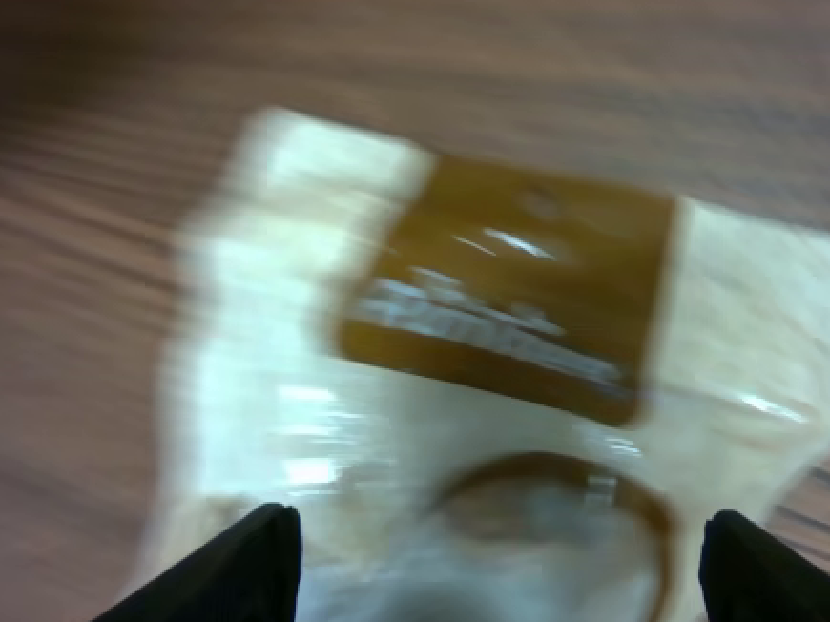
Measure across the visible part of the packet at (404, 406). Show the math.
Physical size ≈ 16.3 cm
Edge pixels: (167, 355), (787, 489)
Size in the image = √((787 - 167)² + (489 - 355)²) = 634 px
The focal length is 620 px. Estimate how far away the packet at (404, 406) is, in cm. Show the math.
Depth = focal length · physical size / size in the image = 620 · 16.3 / 634 = 15.9 cm
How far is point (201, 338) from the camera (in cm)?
16.7
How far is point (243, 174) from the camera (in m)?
0.173
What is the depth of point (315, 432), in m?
0.160
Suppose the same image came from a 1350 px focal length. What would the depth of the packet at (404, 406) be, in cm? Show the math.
Depth = focal length · physical size / size in the image = 1350 · 16.3 / 634 = 34.7 cm
